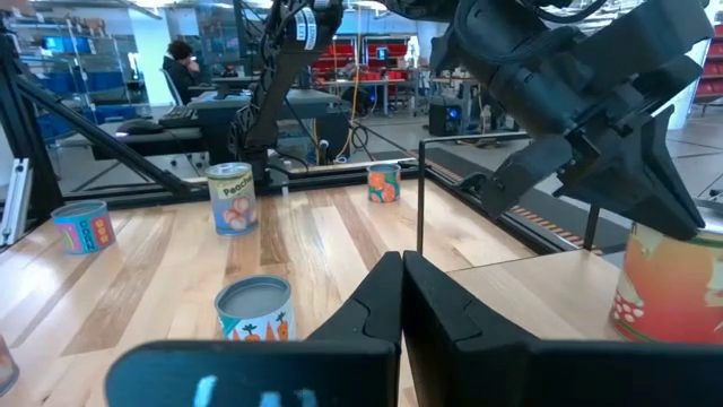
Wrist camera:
Q: Quick check: fingertips to the low wooden shelf board at (x=531, y=277), along the approach axis, how far? Use a full sentence.
A: In the gripper's forward direction, the gap from the tips to the low wooden shelf board at (x=531, y=277) measures 20.1cm.
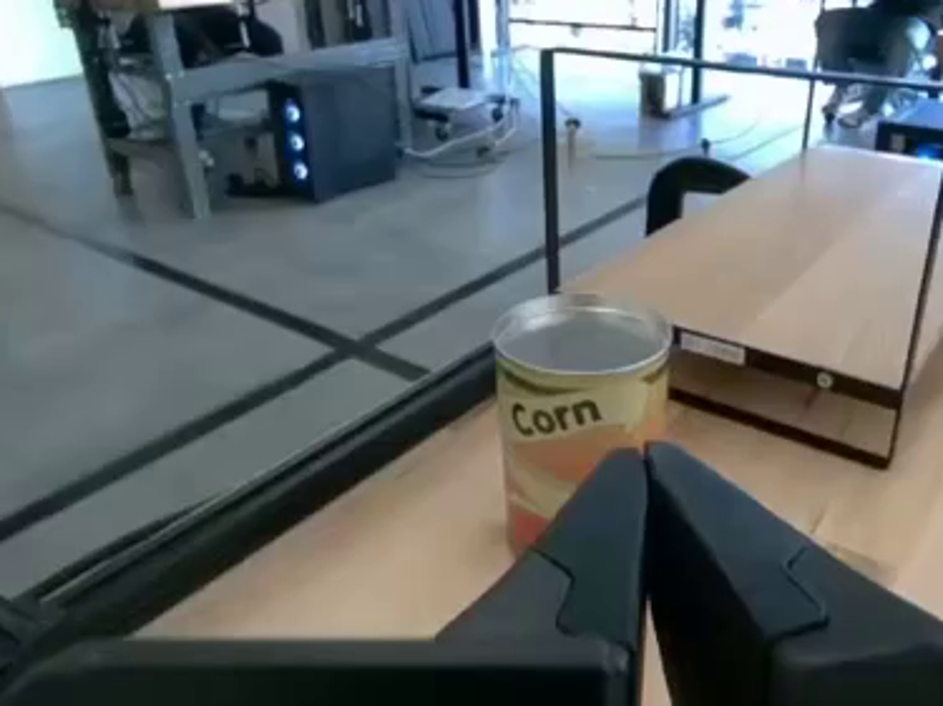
Q: Quick check: fingertips to the corn can at (x=587, y=420), along the approach axis, how far? Use a full sentence.
A: In the gripper's forward direction, the gap from the tips to the corn can at (x=587, y=420) measures 16.5cm.
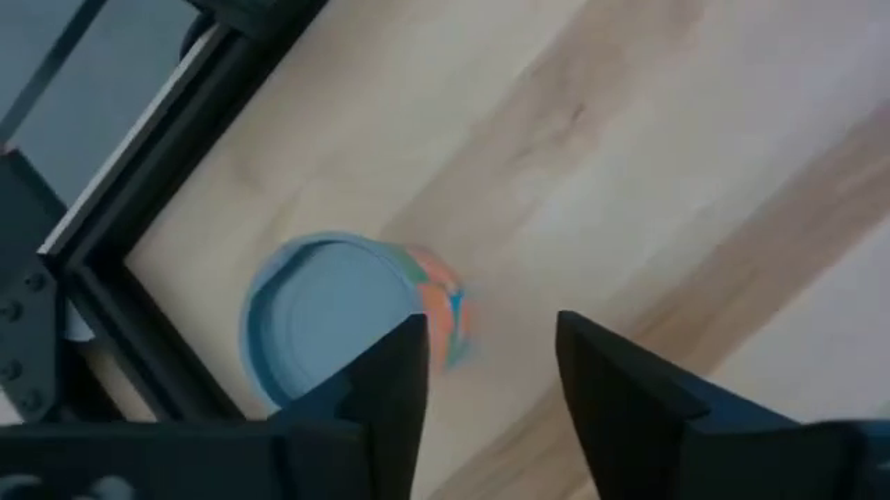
Q: Quick check: fingertips to the black frame rail at (x=134, y=299), along the approach axis, how far? Use a full sentence.
A: In the gripper's forward direction, the gap from the tips to the black frame rail at (x=134, y=299) measures 10.6cm.
